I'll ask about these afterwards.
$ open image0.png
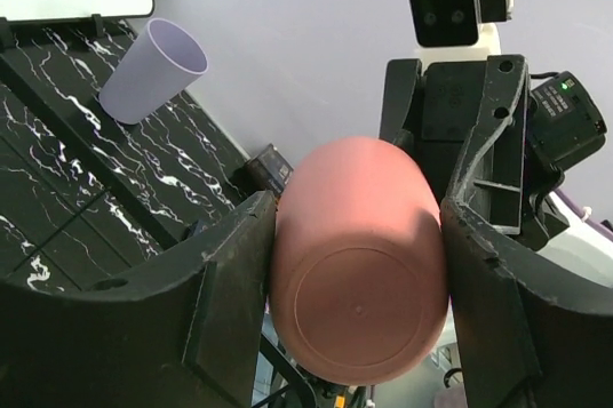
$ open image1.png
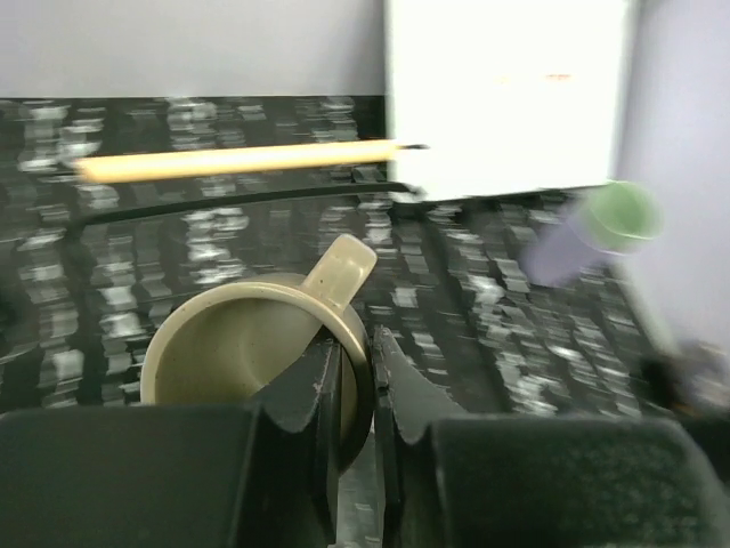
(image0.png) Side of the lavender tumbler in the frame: left.
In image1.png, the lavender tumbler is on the right.
